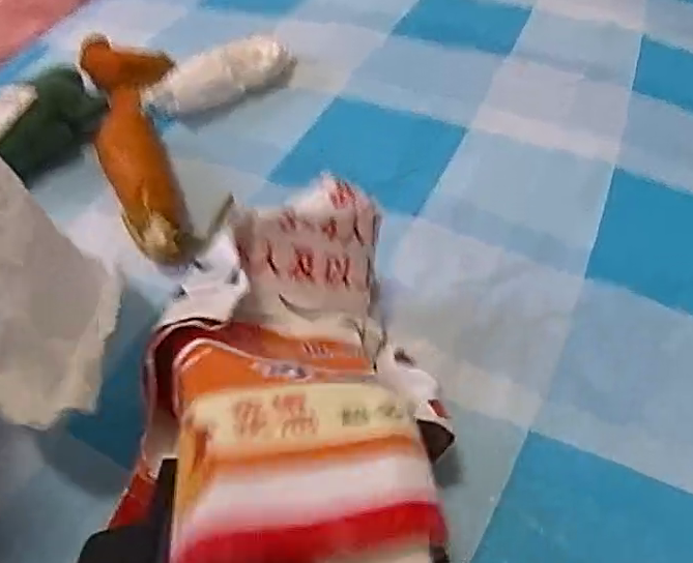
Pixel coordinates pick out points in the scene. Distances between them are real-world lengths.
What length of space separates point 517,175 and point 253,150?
0.10 metres

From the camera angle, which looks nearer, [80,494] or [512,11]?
[80,494]

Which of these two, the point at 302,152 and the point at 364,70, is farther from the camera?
the point at 364,70

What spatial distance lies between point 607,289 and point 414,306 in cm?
5.9

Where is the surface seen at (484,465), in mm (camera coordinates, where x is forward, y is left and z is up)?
(148, -34, -44)

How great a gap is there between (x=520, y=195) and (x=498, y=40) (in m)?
0.10

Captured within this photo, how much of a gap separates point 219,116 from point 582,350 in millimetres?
165

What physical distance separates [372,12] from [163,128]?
0.12 meters

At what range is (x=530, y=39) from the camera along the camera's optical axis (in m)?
0.27

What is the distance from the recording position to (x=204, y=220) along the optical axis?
0.21m

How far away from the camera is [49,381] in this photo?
0.14 m

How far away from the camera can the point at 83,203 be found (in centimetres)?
22.0

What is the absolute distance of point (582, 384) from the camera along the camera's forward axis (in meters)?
0.16

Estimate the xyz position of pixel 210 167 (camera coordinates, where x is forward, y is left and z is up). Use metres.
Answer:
(0.227, 0.049, 0.042)

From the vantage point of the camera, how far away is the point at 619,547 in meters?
0.13

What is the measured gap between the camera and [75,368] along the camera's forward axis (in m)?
0.15

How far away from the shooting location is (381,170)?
219 millimetres

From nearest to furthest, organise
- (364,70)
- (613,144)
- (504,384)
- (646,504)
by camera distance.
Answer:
(646,504), (504,384), (613,144), (364,70)

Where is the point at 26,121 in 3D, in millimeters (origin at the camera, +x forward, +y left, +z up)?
(223, 123, 65)

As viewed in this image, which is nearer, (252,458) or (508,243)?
(252,458)

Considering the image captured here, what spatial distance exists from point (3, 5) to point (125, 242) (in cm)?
23.6

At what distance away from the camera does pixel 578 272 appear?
0.602 ft

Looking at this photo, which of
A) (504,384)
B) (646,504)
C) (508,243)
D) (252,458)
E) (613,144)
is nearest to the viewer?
(252,458)
